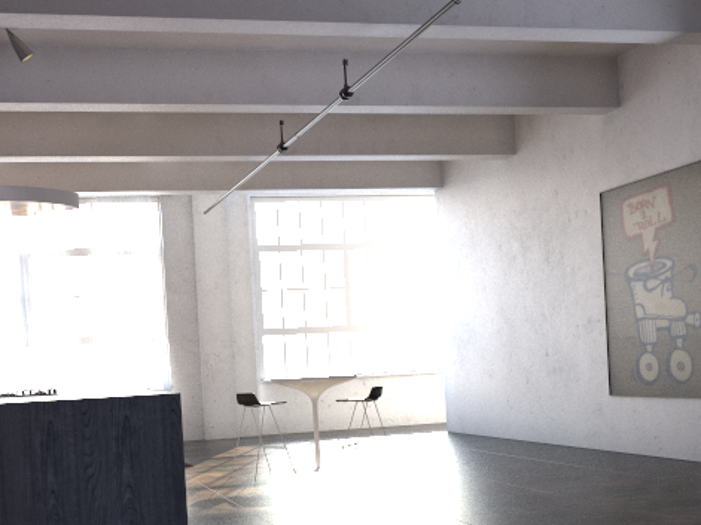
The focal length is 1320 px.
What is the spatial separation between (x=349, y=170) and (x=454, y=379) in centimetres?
327

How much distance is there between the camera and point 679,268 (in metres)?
12.0

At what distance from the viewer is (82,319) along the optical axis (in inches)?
796

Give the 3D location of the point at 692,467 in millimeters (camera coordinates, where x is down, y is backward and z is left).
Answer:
(1770, -11150, -2964)

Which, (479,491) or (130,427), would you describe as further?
(479,491)

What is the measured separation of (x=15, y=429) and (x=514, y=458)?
7577 millimetres

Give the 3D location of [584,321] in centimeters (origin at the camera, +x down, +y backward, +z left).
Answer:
(64, -1413, -253)

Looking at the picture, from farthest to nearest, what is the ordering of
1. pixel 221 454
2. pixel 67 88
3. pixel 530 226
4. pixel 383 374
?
pixel 383 374
pixel 221 454
pixel 530 226
pixel 67 88

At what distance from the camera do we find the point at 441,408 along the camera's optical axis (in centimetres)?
2152

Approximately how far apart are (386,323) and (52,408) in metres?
15.1

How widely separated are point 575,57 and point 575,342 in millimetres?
3161

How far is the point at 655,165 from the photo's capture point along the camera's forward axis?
491 inches

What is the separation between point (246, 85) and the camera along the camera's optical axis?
12.3 metres

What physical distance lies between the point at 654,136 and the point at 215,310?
9586mm

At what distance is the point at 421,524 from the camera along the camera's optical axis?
839cm

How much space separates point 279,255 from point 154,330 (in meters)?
2.37

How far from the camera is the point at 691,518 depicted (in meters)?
7.87

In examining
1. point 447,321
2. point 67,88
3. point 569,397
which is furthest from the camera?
point 447,321

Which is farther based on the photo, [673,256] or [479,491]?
[673,256]

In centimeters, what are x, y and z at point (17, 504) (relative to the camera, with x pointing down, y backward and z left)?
(119, -648, 163)

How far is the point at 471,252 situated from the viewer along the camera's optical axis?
1766 centimetres

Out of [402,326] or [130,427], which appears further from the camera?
[402,326]

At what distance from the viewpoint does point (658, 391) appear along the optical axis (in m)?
12.5
